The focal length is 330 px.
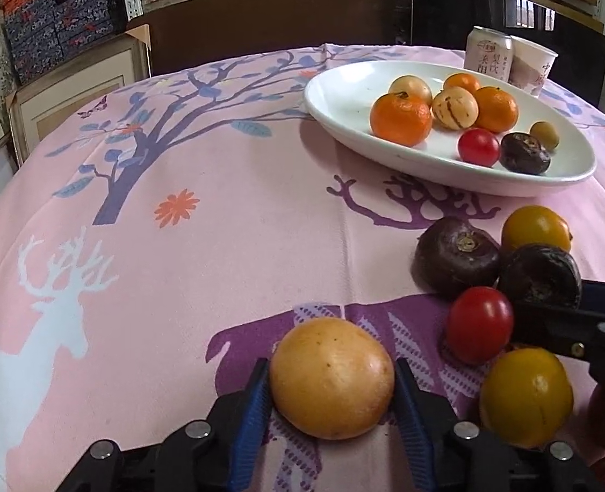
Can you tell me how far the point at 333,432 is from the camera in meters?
0.094

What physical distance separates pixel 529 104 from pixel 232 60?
1.416 ft

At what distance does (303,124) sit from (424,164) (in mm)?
141

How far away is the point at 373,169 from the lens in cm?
21.9

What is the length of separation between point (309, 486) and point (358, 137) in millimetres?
177

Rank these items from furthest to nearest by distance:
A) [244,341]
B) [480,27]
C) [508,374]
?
[480,27]
[244,341]
[508,374]

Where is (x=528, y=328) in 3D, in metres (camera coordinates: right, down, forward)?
(0.090, 0.031, 0.106)

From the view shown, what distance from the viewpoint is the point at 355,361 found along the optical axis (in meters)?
0.100

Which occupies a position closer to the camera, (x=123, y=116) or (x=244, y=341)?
(x=244, y=341)

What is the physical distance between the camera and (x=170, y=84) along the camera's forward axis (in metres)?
0.423

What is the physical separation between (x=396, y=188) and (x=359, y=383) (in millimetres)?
140

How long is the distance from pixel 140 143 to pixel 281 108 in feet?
0.470

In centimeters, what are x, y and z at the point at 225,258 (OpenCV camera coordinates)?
(-4.0, 0.6, 17.0)

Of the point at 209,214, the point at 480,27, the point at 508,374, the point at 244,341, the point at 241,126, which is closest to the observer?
the point at 508,374

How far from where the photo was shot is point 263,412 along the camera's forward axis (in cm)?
9.9

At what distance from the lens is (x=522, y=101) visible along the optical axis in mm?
278

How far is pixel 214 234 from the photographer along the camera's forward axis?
0.603 feet

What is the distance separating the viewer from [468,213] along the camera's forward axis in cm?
18.4

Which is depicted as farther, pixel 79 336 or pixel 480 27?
pixel 480 27

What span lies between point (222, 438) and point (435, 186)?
0.629 feet

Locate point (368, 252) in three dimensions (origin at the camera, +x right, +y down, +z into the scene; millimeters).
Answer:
(33, 3, 165)

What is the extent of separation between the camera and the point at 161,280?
16.4 cm

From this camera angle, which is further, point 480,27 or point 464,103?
point 480,27
